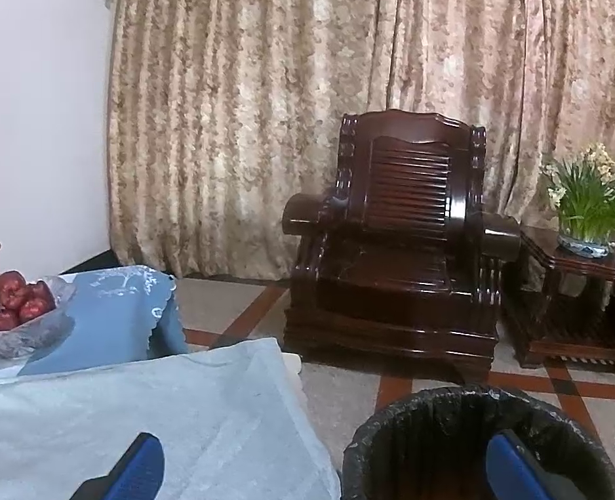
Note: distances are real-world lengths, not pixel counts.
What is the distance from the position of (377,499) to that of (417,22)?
2.053 m

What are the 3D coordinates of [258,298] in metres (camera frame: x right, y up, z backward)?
(-0.260, -0.256, -2.118)

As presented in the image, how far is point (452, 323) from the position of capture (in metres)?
1.324

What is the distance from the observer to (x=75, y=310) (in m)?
0.814

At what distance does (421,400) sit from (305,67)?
193.1 centimetres

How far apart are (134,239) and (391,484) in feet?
7.955

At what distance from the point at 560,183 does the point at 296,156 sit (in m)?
1.366

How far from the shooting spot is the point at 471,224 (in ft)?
5.164

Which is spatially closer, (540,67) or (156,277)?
(156,277)

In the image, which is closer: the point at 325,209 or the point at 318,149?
the point at 325,209

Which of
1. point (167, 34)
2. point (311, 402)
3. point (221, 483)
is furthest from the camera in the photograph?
point (167, 34)

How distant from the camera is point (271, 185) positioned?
7.353ft

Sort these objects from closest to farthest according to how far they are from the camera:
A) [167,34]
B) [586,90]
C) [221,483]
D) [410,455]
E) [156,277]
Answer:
[221,483], [410,455], [156,277], [586,90], [167,34]

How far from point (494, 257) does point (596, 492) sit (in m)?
1.016

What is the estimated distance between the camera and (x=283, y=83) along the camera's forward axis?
82.08 inches

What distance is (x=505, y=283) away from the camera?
1.925m

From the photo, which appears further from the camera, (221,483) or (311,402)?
(311,402)

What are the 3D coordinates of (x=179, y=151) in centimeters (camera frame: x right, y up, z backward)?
(-76.0, 60.4, -228.3)

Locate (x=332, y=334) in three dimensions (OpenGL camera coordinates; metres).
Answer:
(0.092, -0.307, -1.445)

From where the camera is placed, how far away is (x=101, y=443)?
1.385ft

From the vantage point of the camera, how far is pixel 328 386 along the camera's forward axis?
137.1cm

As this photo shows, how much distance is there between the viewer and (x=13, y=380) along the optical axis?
1.711 feet

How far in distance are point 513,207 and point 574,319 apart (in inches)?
24.81
